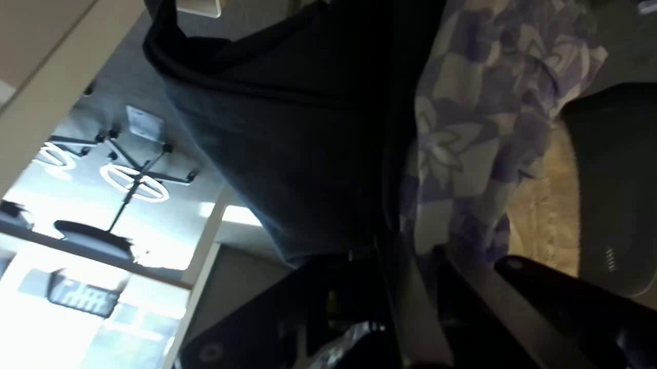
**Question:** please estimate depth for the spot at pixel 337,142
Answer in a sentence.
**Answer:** The spot at pixel 337,142 sits about 150 mm away.

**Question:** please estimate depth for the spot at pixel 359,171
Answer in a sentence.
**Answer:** The spot at pixel 359,171 sits about 154 mm away.

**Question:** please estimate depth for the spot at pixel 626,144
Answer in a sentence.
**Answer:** The spot at pixel 626,144 sits about 444 mm away.

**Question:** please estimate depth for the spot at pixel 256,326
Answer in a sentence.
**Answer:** The spot at pixel 256,326 sits about 86 mm away.

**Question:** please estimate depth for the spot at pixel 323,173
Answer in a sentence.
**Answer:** The spot at pixel 323,173 sits about 157 mm away.

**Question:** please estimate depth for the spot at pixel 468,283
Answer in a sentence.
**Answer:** The spot at pixel 468,283 sits about 100 mm away.

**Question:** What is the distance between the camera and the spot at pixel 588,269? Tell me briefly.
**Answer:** 448 mm, roughly.

